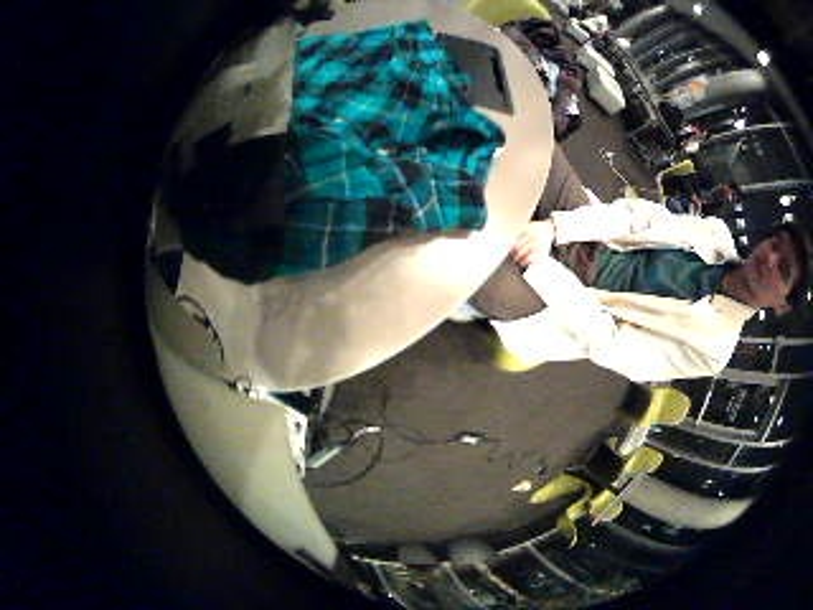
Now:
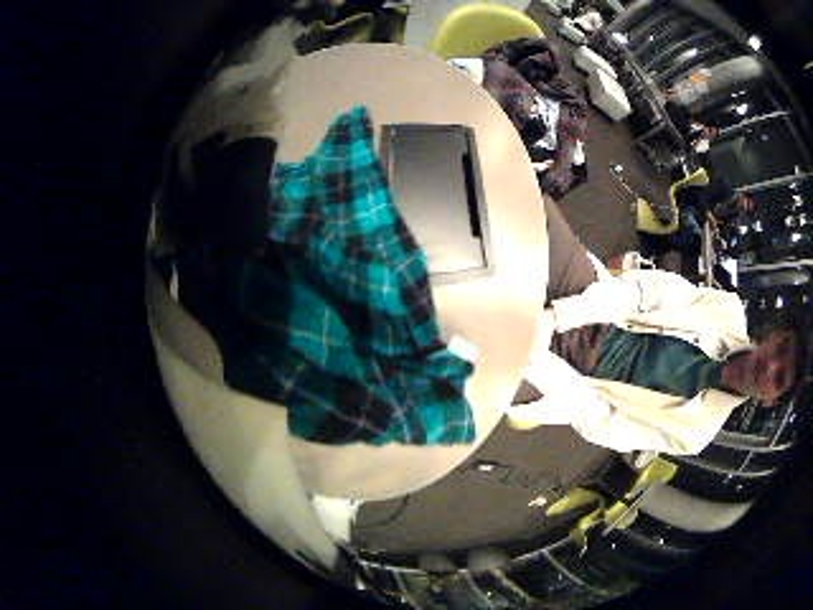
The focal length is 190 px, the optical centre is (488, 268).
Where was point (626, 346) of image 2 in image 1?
[623, 264]
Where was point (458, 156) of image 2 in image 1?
[488, 57]
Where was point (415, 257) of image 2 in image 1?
[461, 76]
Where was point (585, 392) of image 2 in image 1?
[588, 304]
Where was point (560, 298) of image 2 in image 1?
[558, 211]
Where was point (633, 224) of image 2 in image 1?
hidden
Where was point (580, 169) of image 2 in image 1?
[575, 117]
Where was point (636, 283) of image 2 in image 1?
[627, 206]
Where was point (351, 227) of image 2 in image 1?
[417, 58]
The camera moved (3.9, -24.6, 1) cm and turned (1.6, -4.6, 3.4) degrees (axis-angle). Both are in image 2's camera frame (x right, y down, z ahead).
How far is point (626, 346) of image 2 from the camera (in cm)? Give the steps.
In image 1: (623, 264)
Lens distortion: too large to triangulate
Estimated depth ≈ 43.2 cm
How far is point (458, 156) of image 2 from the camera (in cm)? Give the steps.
In image 1: (488, 57)
Lens distortion: too large to triangulate
Estimated depth ≈ 24.2 cm
